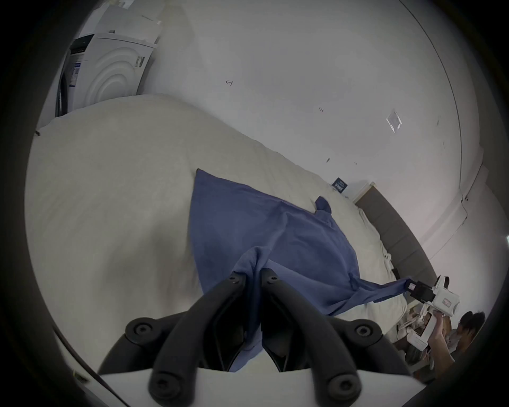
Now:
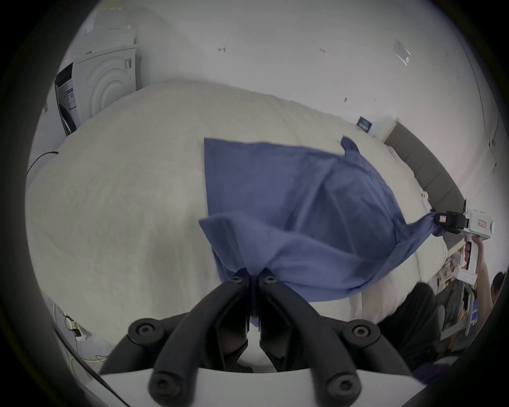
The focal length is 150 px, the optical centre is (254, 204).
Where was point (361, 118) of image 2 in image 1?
[338, 179]
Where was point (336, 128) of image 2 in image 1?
[312, 187]
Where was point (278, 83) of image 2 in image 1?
[269, 131]
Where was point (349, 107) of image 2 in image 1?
[329, 167]
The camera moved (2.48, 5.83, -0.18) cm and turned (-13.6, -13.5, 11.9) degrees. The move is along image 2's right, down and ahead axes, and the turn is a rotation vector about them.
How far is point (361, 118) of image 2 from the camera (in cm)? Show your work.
Match in image 1: (338, 179)
Lens distortion: too large to triangulate
Estimated depth ≈ 98.1 cm
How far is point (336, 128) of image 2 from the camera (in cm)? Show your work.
Match in image 1: (312, 187)
Lens distortion: too large to triangulate
Estimated depth ≈ 68.9 cm
